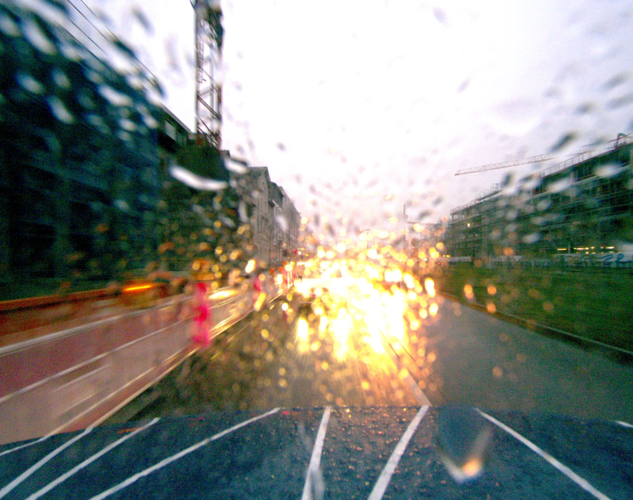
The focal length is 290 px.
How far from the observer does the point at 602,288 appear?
604 inches

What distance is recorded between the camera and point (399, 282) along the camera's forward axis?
1830 cm

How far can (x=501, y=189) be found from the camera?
73.8 metres

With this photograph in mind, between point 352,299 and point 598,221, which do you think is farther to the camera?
point 598,221

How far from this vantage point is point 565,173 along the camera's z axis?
56970 mm

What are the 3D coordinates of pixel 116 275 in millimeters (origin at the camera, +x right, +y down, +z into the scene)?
(-8982, 1160, 13280)

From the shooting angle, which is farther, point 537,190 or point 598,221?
point 537,190

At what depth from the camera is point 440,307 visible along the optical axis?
9144 millimetres

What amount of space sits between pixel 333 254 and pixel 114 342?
7033mm

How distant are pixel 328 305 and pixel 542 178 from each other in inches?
2848

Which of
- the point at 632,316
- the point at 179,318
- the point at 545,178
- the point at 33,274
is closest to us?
the point at 179,318

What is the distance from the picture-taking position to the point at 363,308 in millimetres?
9694

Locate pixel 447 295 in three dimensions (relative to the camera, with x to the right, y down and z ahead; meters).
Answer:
(5.18, 1.81, 10.97)

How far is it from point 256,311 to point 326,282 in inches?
108

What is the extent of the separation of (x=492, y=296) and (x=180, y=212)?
39.6ft

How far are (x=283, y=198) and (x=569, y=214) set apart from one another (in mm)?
55113

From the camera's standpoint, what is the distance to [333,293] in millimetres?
9434

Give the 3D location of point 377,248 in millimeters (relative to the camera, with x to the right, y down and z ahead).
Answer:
(14153, -174, 65877)

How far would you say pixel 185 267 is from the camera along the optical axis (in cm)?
990

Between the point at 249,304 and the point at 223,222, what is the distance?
3.57m

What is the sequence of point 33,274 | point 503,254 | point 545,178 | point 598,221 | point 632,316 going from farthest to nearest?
point 503,254 > point 545,178 > point 598,221 > point 33,274 > point 632,316

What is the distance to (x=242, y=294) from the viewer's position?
25.0ft
